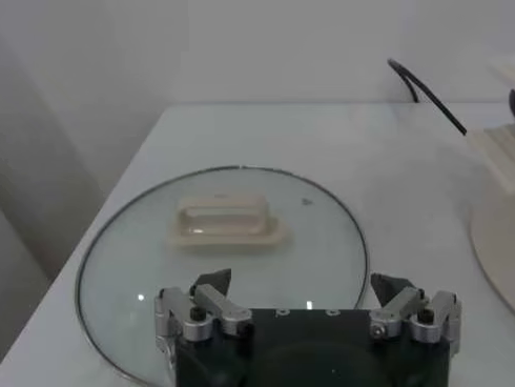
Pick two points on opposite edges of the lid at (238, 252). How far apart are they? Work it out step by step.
True size ~ 27.3 cm
Edges: (80, 318), (346, 209)
Size in the image = sqrt((346 - 80)**2 + (318 - 209)**2) = 287 px
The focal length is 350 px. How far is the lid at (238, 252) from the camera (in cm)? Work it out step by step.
Distance from the camera = focal length * true size / size in the image = 350 * 27.3 / 287 = 33.3 cm
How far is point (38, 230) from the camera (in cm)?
78.1
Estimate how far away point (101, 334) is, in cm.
27.3
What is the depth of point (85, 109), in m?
0.609
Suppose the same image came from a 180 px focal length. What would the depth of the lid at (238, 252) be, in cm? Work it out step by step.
Distance from the camera = focal length * true size / size in the image = 180 * 27.3 / 287 = 17.1 cm
